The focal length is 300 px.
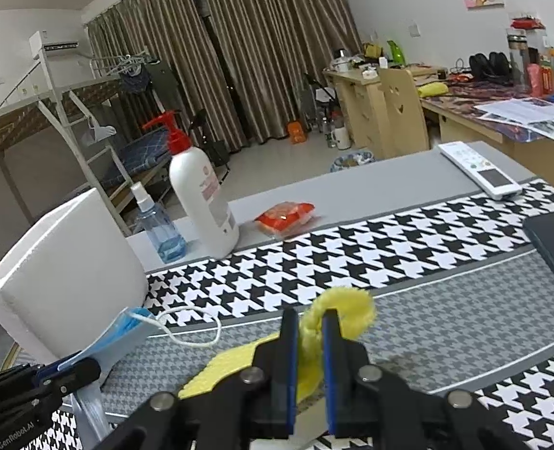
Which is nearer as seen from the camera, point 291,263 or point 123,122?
point 291,263

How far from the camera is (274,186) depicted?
2470mm

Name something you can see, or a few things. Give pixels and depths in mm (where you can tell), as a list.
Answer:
- white remote [482, 168]: 332 mm
- red snack packet [285, 217]: 374 mm
- spray bottle [159, 225]: 406 mm
- white pump bottle [203, 198]: 348 mm
- yellow foam net sleeve [348, 306]
- mask [121, 332]: 185 mm

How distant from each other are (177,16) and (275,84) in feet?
5.404

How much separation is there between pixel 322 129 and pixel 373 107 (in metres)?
1.665

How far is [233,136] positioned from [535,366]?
12.774 feet

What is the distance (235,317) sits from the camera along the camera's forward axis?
289 mm

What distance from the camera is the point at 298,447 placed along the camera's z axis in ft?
0.505

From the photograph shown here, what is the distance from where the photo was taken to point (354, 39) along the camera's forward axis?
3021 mm

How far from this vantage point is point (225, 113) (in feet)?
11.780

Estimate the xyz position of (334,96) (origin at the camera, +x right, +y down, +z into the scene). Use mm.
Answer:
(570, -1342, 2824)

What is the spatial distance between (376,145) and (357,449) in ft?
6.204

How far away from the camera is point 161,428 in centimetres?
5.2

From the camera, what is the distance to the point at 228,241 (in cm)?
38.6

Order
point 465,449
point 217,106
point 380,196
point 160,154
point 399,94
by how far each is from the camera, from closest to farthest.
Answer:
point 465,449 → point 380,196 → point 399,94 → point 160,154 → point 217,106

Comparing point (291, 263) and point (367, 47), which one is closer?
point (291, 263)

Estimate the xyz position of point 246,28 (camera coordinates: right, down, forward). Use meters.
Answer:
(-0.440, -2.402, 3.027)

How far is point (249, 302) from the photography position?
300 mm
